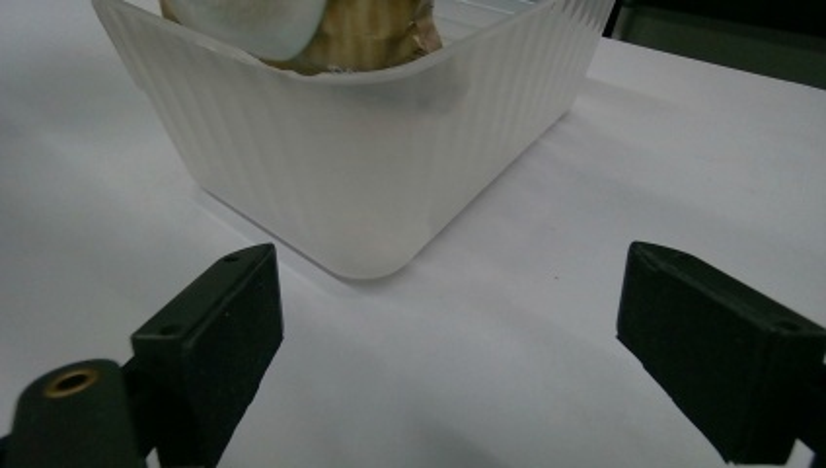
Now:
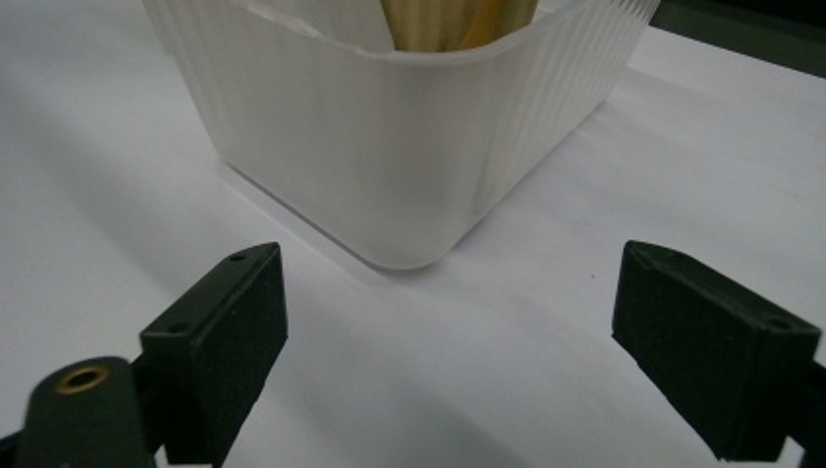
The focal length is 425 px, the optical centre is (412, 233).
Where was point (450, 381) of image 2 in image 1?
[414, 382]
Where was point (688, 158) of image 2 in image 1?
[650, 160]
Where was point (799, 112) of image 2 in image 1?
[757, 111]
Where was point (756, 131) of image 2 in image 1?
[716, 131]
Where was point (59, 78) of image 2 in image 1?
[47, 122]
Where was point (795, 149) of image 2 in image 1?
[754, 145]
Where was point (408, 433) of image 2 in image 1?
[371, 434]
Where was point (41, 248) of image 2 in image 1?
[24, 279]
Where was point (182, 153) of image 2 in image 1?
[161, 183]
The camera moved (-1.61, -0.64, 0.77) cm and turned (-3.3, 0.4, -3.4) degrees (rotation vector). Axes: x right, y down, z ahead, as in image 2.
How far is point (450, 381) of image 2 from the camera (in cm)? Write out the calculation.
Same point in image 1: (414, 382)
Lens distortion: small
With the camera's turn undone = (414, 382) rotated by (3.3, -0.4, 3.4) degrees = (403, 355)
Disparity in x = 403 - 450 = -47 px
Pixels from centre = 403 - 412 = -9 px
Depth = (focal length * move right - pixels from centre * move ahead) / disparity = (425 * (-1.61) - (-9) * 0.77) / (-47) = (-684.25 - (-6.93)) / (-47) = -677.32 / (-47) = 14.4 cm
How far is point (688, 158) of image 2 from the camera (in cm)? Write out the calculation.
Same point in image 1: (650, 160)
Lens distortion: small
With the camera's turn undone = (650, 160) rotated by (3.3, -0.4, 3.4) degrees = (653, 149)
Disparity in x = 653 - 688 = -35 px
Pixels from centre = 653 - 412 = 241 px
Depth = (focal length * move right - pixels from centre * move ahead) / disparity = (425 * (-1.61) - 241 * 0.77) / (-35) = (-684.25 - 185.57) / (-35) = -869.82 / (-35) = 24.9 cm
